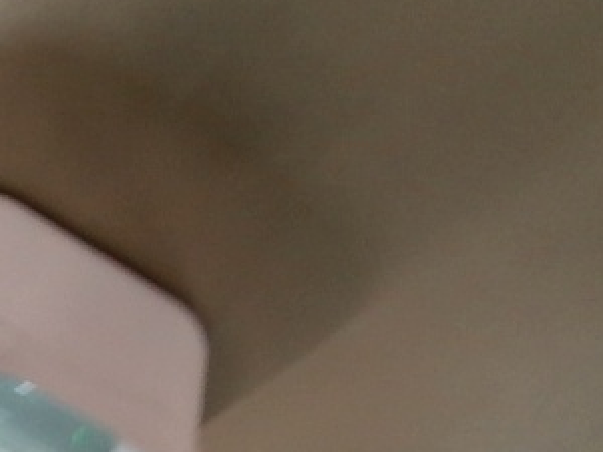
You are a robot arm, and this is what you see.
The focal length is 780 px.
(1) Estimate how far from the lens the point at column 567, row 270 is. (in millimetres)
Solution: 443 millimetres, roughly.
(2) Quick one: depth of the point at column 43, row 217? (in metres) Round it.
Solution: I'd say 0.44 metres.
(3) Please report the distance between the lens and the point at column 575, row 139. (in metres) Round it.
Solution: 0.39 metres.
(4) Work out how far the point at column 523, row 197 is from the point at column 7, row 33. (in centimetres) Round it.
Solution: That's roughly 27 centimetres.
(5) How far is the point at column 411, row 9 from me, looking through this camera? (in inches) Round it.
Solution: Somewhere near 14 inches.
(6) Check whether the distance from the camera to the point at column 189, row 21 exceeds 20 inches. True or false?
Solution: false
